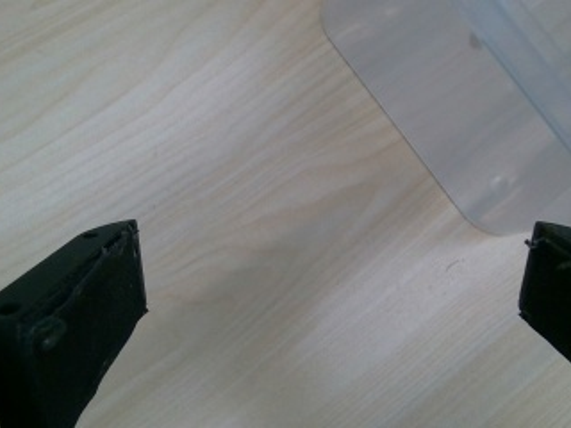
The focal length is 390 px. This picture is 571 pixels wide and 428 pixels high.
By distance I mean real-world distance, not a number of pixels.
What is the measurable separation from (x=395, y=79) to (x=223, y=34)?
99 mm

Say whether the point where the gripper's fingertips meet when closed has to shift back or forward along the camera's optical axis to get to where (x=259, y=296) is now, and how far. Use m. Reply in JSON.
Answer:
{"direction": "forward", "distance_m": 0.081}

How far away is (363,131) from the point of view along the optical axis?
0.212m

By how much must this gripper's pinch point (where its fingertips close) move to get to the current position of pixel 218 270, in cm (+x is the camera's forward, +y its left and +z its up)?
(8.2, 4.6, -2.1)

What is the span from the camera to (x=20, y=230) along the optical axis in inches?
7.52

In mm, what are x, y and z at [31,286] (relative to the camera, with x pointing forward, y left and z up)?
(65, 42, -12)

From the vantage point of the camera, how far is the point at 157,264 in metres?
0.193

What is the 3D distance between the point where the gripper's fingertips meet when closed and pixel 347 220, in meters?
0.092

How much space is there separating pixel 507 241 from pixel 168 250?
0.181 m

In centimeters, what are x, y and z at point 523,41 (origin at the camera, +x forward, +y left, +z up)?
(22.9, -14.5, 10.5)

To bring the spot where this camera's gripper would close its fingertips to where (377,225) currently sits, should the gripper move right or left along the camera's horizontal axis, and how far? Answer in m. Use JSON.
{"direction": "right", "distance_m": 0.036}

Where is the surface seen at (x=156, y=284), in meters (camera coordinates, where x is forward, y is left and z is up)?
(0.192, 0.063, -0.035)

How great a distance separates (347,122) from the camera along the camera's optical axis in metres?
0.212

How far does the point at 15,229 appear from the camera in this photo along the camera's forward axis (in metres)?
0.191

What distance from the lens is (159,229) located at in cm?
19.6

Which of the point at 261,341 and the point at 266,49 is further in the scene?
the point at 266,49

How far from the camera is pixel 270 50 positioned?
215mm

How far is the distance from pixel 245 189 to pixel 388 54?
4.47 inches

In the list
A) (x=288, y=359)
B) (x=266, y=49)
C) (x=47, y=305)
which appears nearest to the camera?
(x=47, y=305)

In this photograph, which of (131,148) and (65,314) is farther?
(131,148)

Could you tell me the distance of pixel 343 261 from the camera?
0.200 meters

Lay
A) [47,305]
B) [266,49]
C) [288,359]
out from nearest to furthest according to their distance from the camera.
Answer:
[47,305] → [288,359] → [266,49]

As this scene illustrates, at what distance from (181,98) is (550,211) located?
213 millimetres

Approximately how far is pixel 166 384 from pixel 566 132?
0.260 metres

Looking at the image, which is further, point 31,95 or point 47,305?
point 31,95

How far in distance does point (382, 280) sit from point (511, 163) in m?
0.102

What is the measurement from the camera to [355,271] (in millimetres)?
200
